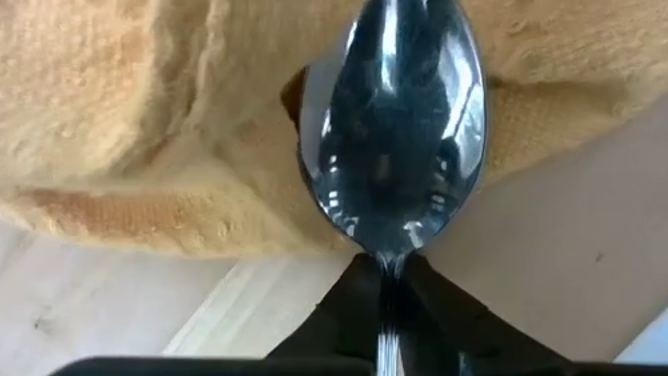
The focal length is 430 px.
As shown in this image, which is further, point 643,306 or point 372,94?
point 643,306

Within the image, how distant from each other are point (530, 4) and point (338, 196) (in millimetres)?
50

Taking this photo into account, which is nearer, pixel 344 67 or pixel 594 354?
pixel 344 67

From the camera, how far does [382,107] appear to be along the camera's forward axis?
8.3 centimetres

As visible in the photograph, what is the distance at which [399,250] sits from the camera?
9.2 centimetres

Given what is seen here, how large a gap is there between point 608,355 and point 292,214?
0.288 ft

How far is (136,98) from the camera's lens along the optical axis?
6.2cm

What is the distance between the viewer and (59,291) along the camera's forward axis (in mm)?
114

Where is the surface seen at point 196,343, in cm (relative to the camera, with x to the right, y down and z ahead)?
(-3.7, 4.2, 11.4)

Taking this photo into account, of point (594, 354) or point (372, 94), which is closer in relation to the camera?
point (372, 94)

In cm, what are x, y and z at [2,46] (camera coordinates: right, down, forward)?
(-4.7, -2.0, 6.2)

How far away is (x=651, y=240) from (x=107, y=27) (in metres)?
0.120

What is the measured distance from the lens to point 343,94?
8.3cm

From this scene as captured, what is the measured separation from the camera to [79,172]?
6.6 centimetres

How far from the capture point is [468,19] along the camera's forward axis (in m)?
0.078

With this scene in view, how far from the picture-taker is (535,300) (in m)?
0.106

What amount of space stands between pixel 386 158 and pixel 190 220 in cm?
4.5
